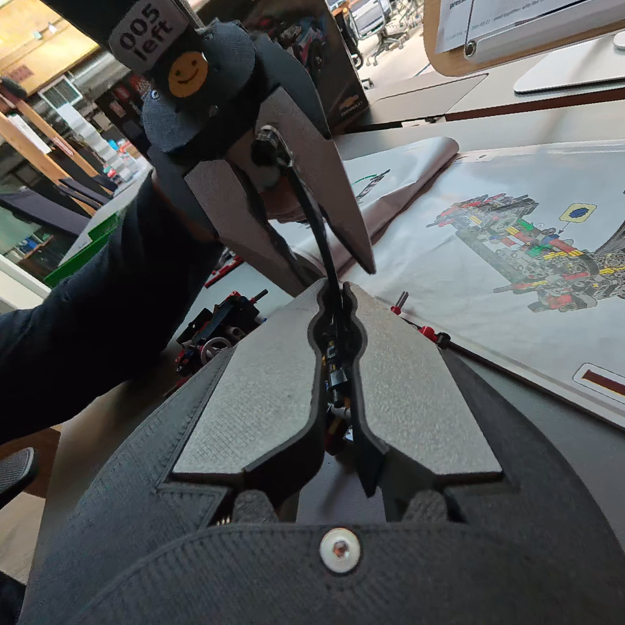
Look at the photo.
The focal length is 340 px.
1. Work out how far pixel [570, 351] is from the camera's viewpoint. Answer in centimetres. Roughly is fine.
15
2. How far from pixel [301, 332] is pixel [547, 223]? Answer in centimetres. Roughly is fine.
20
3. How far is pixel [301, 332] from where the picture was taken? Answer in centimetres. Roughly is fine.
10
